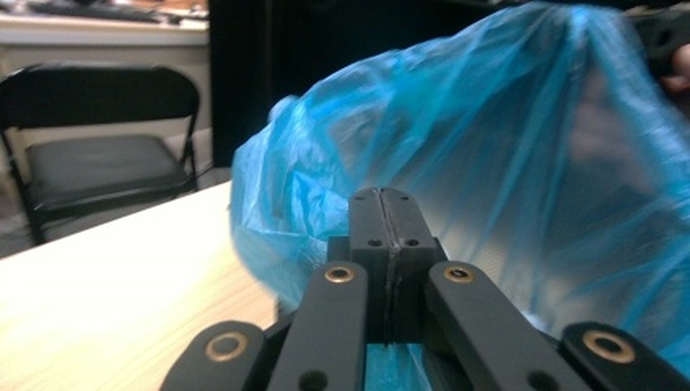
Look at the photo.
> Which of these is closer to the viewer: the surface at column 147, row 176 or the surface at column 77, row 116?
surface at column 77, row 116
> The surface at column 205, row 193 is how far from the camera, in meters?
0.628
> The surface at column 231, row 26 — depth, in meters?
1.603
